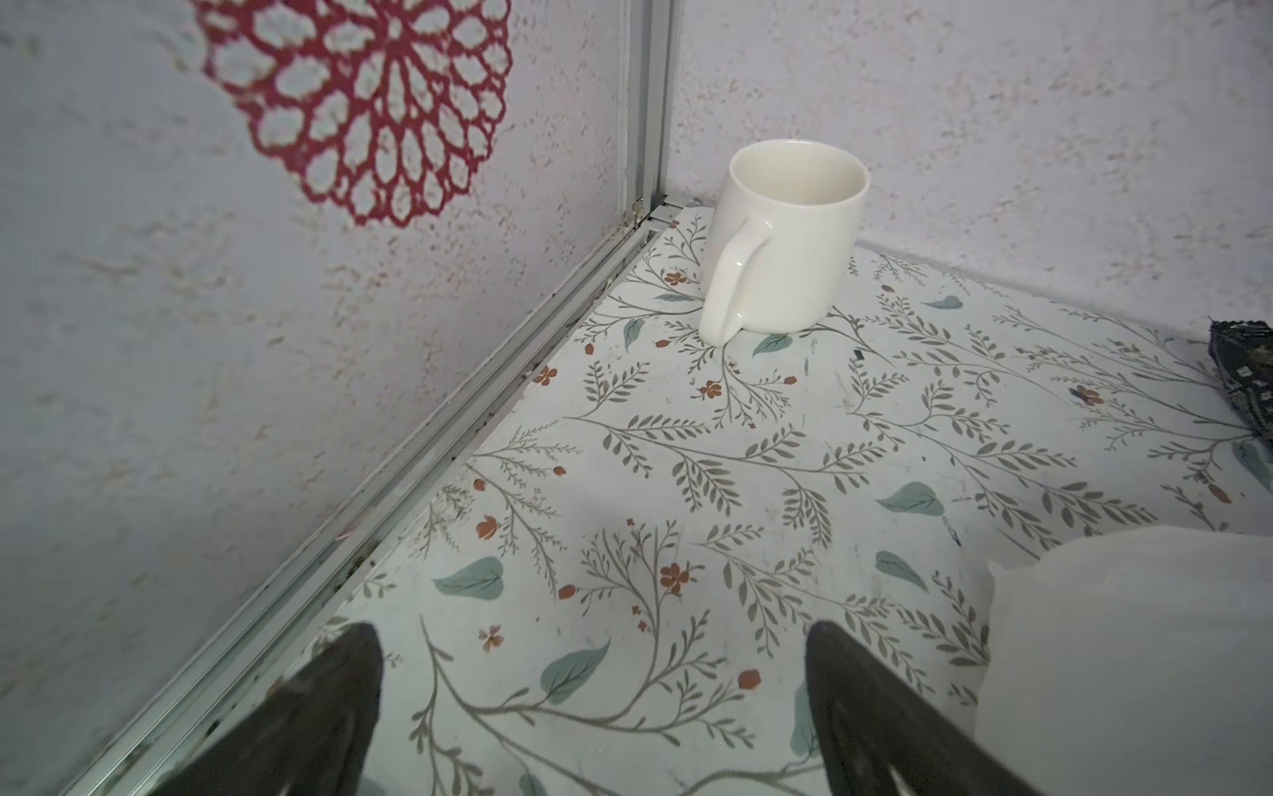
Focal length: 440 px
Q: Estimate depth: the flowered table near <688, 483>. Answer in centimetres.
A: 23.9 cm
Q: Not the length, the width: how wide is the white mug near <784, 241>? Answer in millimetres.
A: 85 mm
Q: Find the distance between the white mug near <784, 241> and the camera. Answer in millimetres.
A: 248 mm
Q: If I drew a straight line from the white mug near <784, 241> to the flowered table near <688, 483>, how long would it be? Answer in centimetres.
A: 13.7 cm
